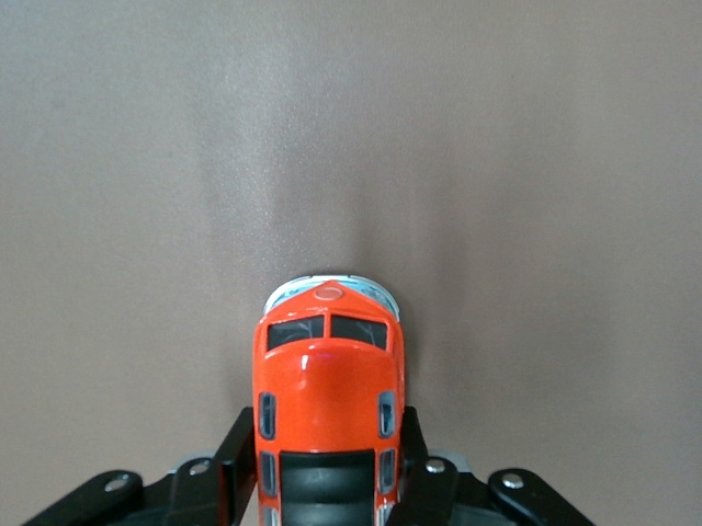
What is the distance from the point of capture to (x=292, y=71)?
0.510 ft

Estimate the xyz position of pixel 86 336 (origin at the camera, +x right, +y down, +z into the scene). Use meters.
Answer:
(-0.109, 0.028, 0.171)

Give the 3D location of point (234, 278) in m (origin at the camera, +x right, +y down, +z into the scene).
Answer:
(-0.047, 0.004, 0.167)

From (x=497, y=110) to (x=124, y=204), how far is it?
0.478ft

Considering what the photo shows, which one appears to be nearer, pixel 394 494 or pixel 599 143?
pixel 394 494

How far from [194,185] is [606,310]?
0.17 meters

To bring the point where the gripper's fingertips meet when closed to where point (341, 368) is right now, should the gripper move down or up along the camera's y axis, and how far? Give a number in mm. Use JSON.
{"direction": "up", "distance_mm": 34}

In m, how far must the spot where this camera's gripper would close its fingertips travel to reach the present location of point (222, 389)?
0.05

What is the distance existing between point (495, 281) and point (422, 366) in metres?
0.04

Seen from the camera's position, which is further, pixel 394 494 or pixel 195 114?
pixel 195 114

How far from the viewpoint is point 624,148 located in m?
0.16

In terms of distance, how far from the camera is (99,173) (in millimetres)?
162

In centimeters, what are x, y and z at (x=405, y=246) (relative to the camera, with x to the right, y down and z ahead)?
(1.9, -0.8, 16.3)

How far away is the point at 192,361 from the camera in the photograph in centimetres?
17.2

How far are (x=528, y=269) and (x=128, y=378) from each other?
6.55 inches

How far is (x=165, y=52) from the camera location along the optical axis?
0.510 ft

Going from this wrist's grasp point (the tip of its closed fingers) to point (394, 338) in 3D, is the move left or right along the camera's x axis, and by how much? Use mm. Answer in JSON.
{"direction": "right", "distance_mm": 22}

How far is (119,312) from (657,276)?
212 mm

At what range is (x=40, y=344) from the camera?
172 mm

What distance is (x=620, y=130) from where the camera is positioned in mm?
156

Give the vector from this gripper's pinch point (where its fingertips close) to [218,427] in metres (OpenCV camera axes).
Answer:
(-0.046, 0.004, 0.011)

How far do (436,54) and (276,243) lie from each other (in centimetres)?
9.1

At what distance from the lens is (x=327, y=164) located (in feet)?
0.53

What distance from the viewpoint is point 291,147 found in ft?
0.52

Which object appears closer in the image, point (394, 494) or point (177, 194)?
point (394, 494)
